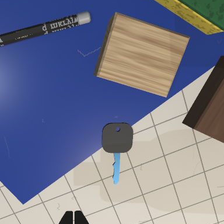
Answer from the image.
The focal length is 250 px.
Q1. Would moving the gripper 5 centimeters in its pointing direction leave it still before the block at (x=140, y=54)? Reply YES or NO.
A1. NO

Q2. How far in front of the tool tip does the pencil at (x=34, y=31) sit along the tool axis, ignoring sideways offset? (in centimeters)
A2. 5.7

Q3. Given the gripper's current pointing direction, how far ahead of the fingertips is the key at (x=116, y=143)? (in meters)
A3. 0.064

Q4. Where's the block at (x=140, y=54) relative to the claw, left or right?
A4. right

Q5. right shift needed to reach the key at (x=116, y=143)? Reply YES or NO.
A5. YES

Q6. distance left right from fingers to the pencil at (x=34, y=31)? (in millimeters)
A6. left: 28

